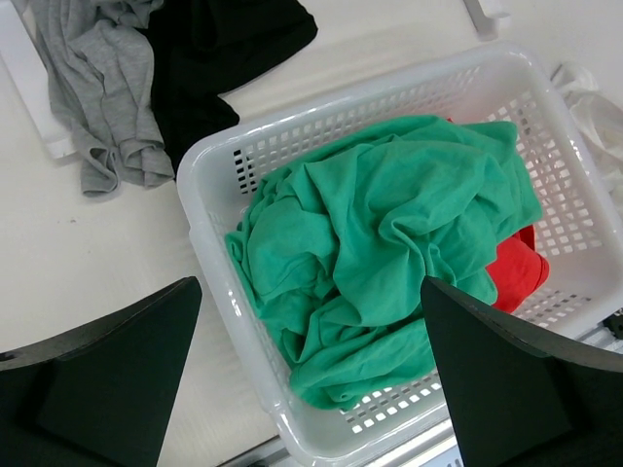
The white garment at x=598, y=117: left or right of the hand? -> Going by the photo, right.
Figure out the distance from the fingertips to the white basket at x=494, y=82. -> 0.335 m in a straight line.
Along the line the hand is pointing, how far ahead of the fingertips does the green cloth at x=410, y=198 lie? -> Something like 0.110 m.
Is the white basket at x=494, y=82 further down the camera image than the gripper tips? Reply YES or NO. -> NO.
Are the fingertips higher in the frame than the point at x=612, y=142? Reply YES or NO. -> NO.
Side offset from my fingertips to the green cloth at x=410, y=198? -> Best guess: 0.069 m right.
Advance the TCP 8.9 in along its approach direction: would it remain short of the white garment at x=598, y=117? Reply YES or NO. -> YES
